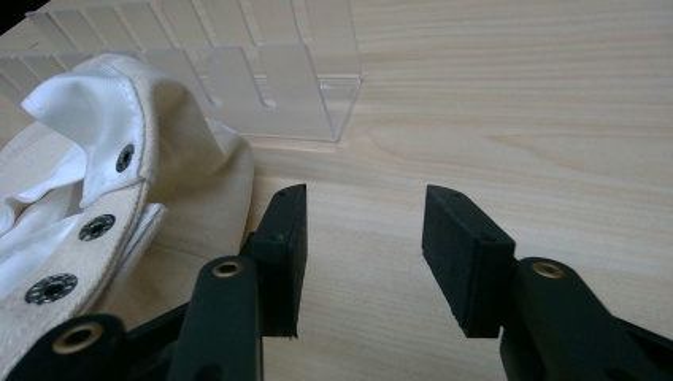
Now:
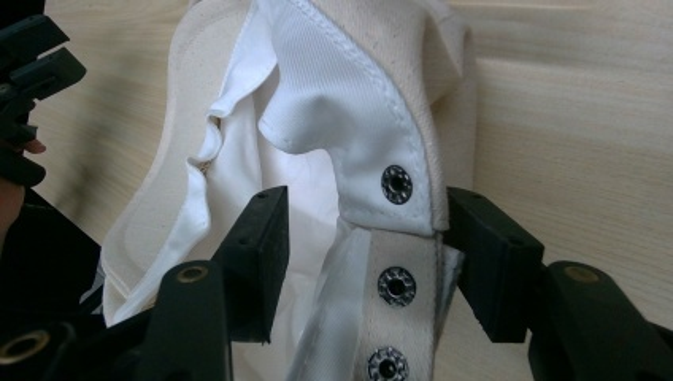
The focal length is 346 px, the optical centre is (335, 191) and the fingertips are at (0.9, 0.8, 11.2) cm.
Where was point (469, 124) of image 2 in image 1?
[240, 201]
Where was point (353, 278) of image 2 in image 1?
[59, 234]
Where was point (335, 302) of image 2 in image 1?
[29, 249]
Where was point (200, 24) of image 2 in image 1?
[44, 131]
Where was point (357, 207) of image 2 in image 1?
[95, 186]
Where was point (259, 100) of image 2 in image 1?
[75, 195]
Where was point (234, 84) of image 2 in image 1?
[55, 177]
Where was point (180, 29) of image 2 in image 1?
[18, 136]
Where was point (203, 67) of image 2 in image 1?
[31, 167]
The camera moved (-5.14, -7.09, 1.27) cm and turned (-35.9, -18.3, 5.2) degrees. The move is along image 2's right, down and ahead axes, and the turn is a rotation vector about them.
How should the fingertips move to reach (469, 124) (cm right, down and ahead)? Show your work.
Same point in image 1: (240, 201)
Lens distortion: small
With the camera's turn undone = (240, 201) rotated by (35.9, 18.3, -5.2) degrees = (339, -36)
Disparity in y = -36 - 124 = -160 px
Pixels from centre = -36 - 191 = -227 px
Depth = (focal length * move down - pixels from centre * move ahead) / disparity = (346 * (-7.09) - (-227) * 1.27) / (-160) = (-2453.14 - (-288.29)) / (-160) = -2164.85 / (-160) = 13.5 cm
Right of the camera = (x - centre x) * depth / focal length = (469 - 335) * 13.5 / 346 = 5.2 cm
Down from the camera = (y - centre y) * depth / focal length = (124 - 191) * 13.5 / 346 = -2.6 cm
From the fingertips = (right, down, depth) - fingertips = (5.2, -2.6, 13.5) - (0.9, 0.8, 11.2) = (4.3, -3.4, 2.3) cm
Between the fingers? no
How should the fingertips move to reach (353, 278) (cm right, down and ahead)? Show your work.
Same point in image 1: (59, 234)
Lens distortion: small
With the camera's turn undone = (59, 234) rotated by (35.9, 18.3, -5.2) degrees = (186, 32)
Disparity in y = 32 - 278 = -246 px
Pixels from centre = 32 - 191 = -159 px
Depth = (focal length * move down - pixels from centre * move ahead) / disparity = (346 * (-7.09) - (-159) * 1.27) / (-246) = (-2453.14 - (-201.93)) / (-246) = -2251.21 / (-246) = 9.2 cm
Right of the camera = (x - centre x) * depth / focal length = (353 - 335) * 9.2 / 346 = 0.5 cm
Down from the camera = (y - centre y) * depth / focal length = (278 - 191) * 9.2 / 346 = 2.3 cm
From the fingertips = (right, down, depth) - fingertips = (0.5, 2.3, 9.2) - (0.9, 0.8, 11.2) = (-0.4, 1.5, -2.0) cm
Between the fingers? yes
